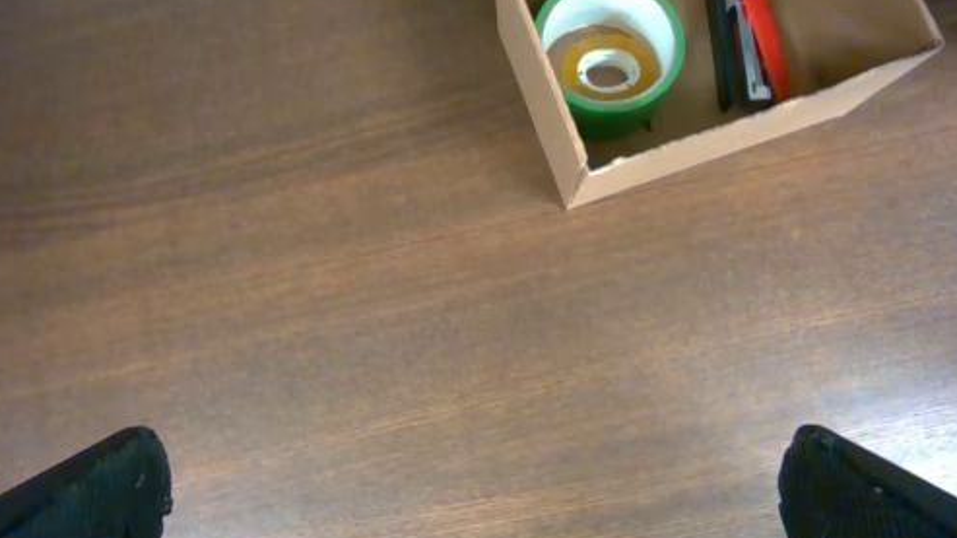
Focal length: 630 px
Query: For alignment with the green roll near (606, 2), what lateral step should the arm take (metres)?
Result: That's 0.077m to the right.
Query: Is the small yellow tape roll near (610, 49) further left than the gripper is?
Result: Nope.
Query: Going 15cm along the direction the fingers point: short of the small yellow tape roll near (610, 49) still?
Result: Yep.
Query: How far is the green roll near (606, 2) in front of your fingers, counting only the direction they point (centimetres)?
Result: The green roll near (606, 2) is 34.1cm ahead.
